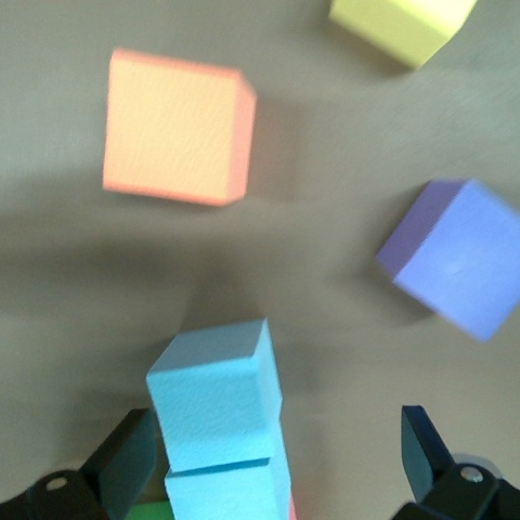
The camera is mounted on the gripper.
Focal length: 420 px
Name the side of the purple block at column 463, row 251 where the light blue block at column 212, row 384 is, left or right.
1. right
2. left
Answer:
2
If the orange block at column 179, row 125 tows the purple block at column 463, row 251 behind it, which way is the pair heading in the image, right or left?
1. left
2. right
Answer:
1
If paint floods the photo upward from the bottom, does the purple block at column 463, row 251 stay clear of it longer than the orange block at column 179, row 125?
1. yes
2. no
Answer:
2
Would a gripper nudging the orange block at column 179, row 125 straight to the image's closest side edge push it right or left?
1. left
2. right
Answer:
1
